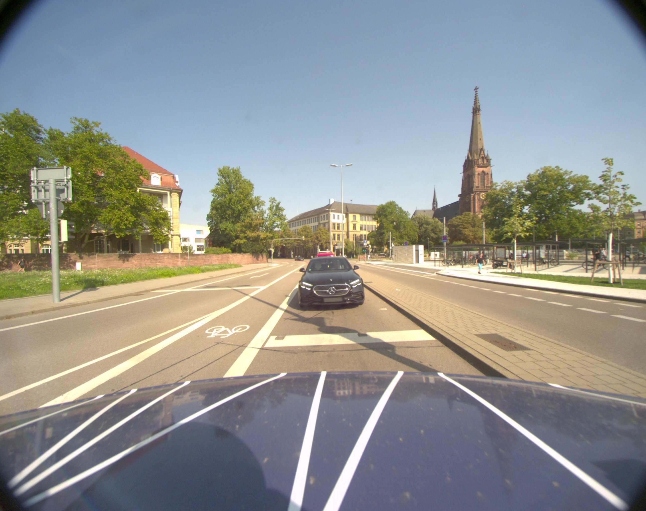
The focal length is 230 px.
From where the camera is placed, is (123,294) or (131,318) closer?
(131,318)

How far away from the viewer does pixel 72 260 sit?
2871 centimetres

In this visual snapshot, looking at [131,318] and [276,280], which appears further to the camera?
[276,280]

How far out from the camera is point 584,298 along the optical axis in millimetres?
7816

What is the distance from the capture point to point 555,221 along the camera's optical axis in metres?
47.9

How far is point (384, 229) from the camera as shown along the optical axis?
79158 mm

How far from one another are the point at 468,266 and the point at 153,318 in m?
30.1

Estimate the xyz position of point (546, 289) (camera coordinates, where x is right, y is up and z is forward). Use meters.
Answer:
(9.01, -1.29, 9.20)

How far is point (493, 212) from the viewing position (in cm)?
5711

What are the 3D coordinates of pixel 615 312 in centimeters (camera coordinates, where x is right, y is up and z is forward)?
(768, -143, 598)

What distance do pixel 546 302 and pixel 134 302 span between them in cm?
1524

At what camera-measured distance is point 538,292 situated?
917cm

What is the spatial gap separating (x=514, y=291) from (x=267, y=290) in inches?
429

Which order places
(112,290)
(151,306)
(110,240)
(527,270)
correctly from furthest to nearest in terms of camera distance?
(110,240), (527,270), (112,290), (151,306)

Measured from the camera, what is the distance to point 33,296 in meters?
9.69

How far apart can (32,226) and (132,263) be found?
963cm

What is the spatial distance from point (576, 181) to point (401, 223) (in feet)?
133

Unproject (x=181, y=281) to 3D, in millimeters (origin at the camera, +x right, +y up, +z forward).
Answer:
(-10379, -1669, 16486)

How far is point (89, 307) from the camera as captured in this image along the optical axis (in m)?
8.88

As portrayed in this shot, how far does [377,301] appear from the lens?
753 cm

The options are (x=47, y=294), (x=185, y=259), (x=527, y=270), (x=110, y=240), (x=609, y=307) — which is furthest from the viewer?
(x=110, y=240)

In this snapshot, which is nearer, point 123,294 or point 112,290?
point 123,294

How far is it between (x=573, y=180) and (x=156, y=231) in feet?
252
